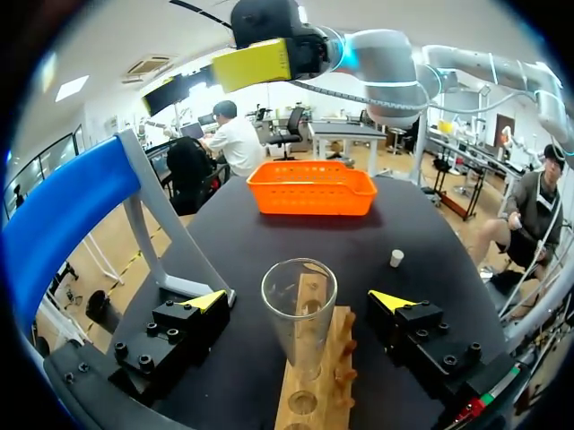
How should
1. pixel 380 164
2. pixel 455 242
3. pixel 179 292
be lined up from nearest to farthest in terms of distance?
1. pixel 179 292
2. pixel 455 242
3. pixel 380 164

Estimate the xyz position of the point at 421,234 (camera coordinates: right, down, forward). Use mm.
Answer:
(290, 23, 370)

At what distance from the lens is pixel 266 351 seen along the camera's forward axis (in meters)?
0.206

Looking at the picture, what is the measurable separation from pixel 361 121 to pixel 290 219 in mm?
4577

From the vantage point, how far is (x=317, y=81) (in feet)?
12.639

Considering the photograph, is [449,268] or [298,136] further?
[298,136]

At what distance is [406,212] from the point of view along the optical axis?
1.451 feet

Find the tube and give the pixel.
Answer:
(301,327)

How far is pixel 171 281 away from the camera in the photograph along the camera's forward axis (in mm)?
278

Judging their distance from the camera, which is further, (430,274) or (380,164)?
(380,164)

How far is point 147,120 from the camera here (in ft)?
5.231

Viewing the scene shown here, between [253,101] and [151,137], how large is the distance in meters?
2.973

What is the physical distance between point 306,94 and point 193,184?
14.464 ft

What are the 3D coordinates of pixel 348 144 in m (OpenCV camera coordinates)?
(0.870, -1.327, 2.893)

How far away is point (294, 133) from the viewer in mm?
2690

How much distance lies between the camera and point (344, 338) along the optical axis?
0.196 meters

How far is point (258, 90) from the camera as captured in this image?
4.074 metres

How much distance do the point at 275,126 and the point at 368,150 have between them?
83.91 inches
